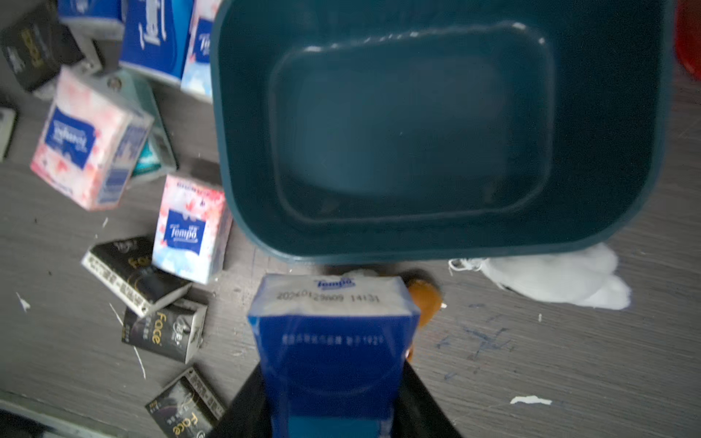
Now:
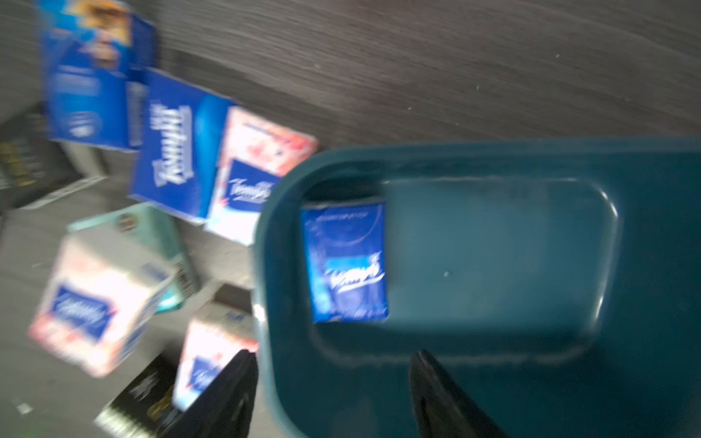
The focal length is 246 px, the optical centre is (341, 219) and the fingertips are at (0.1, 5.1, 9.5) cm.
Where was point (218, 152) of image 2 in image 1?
[191, 18]
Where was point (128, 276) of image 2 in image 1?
[108, 101]
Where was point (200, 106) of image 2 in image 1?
out of view
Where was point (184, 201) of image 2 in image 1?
[162, 61]
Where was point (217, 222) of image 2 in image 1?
[189, 79]
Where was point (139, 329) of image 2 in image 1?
[121, 173]
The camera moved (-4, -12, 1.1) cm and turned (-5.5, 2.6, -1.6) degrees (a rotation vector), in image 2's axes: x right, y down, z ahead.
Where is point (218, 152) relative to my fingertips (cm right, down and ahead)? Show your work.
Same point in image 1: (191, 18)
Lens distortion: small
With the camera's turn undone = (191, 18) rotated by (5.5, -2.6, 1.6) degrees = (167, -37)
Parallax in y = -37 - 152 = -189 px
Pixels from centre = -37 - 219 = -256 px
Depth = (focal length * move down - pixels from centre * move ahead) / parallax = (246 * (-12) - (-256) * 1.1) / (-189) = (-2952 - (-281.6)) / (-189) = -2670.4 / (-189) = 14.1 cm
Right of the camera ≈ -7.0 cm
Down from the camera ≈ -3.6 cm
Offset = (right, down, depth) - fingertips = (-7.0, -3.6, 14.1) - (0.1, 5.1, 9.5) = (-7.1, -8.7, 4.6) cm
Between the fingers? no
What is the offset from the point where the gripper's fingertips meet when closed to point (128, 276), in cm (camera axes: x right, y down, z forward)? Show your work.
Same point in image 1: (108, 101)
Lens distortion: small
With the camera's turn undone = (108, 101) rotated by (5.5, -2.6, 1.6) degrees = (76, 56)
Parallax in y = 56 - 276 = -220 px
Pixels from centre = 56 - 219 = -163 px
Depth = (focal length * move down - pixels from centre * move ahead) / parallax = (246 * (-12) - (-163) * 1.1) / (-220) = (-2952 - (-179.3)) / (-220) = -2772.7 / (-220) = 12.6 cm
Right of the camera ≈ -10.9 cm
Down from the camera ≈ 2.7 cm
Offset = (right, down, depth) - fingertips = (-10.9, 2.7, 12.6) - (0.1, 5.1, 9.5) = (-11.0, -2.4, 3.1) cm
Between the fingers? no
